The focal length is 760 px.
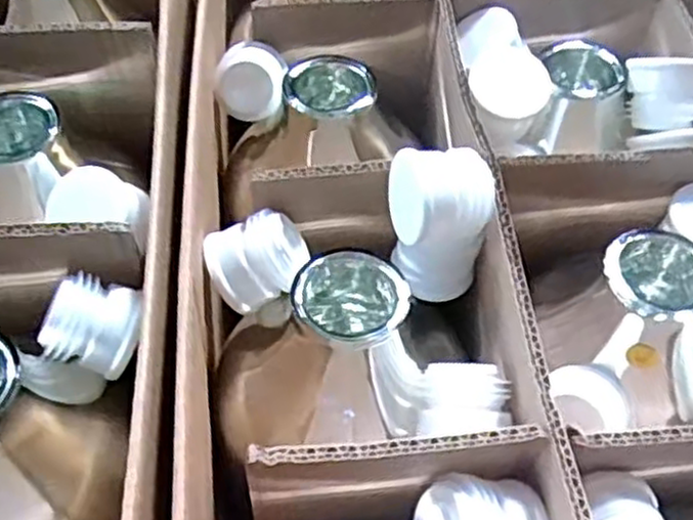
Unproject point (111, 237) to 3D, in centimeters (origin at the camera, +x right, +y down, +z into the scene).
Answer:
(-10.7, -1.0, 34.6)

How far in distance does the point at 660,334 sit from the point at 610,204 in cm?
8.8

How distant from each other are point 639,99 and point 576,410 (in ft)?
0.662

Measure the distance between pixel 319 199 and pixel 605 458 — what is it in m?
0.177

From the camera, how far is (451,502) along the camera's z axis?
294mm

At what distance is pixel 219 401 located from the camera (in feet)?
1.254

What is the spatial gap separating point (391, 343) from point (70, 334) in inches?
5.64

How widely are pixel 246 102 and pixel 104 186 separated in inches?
4.28

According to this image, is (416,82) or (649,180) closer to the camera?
(649,180)

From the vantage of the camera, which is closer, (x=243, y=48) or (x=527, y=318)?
(x=527, y=318)

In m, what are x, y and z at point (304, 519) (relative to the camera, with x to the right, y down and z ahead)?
(-0.018, 0.112, 0.330)

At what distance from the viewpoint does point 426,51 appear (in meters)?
0.489

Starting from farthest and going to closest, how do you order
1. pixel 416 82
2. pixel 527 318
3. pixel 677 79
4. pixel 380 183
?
pixel 416 82, pixel 677 79, pixel 380 183, pixel 527 318

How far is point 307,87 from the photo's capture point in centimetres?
42.8

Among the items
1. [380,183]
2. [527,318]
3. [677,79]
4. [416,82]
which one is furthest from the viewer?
[416,82]

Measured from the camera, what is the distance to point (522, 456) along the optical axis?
312 mm

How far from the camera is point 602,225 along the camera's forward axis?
0.419 m

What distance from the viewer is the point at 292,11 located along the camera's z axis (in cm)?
46.6

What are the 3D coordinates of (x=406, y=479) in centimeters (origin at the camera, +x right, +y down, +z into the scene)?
(2.5, 9.0, 31.4)

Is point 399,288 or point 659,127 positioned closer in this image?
point 399,288

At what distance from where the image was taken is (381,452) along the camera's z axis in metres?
0.284

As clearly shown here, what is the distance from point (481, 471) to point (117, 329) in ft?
0.559

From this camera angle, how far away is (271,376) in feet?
1.180
